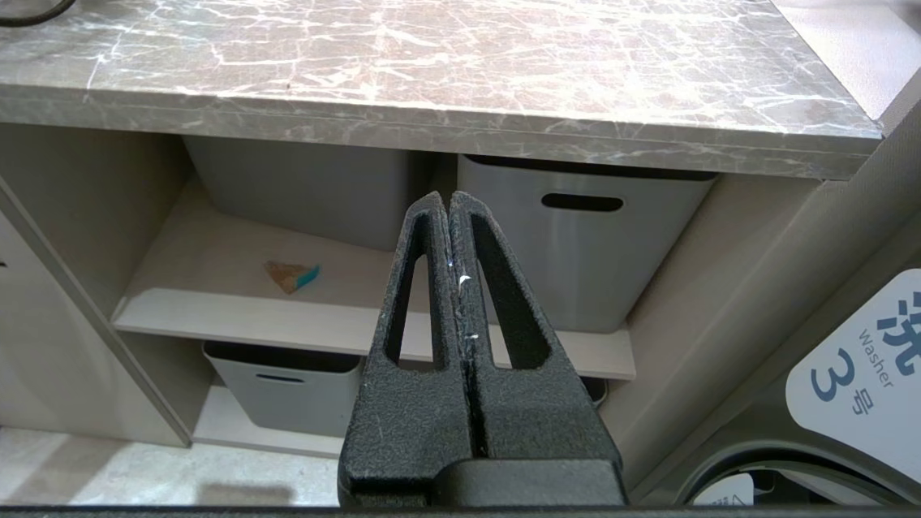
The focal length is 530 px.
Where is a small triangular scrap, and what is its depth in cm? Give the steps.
Location: (291, 277)
Endpoints: (268, 275), (312, 280)
Span in the image = √((312 − 268)² + (280 − 275)²) = 44 px
Real span ≈ 6.6 cm
Depth = focal length × real span / span in the image = 530 × 6.6 / 44 = 79.5 cm
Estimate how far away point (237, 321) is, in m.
0.728
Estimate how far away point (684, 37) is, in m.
0.415
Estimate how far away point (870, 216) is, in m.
0.363
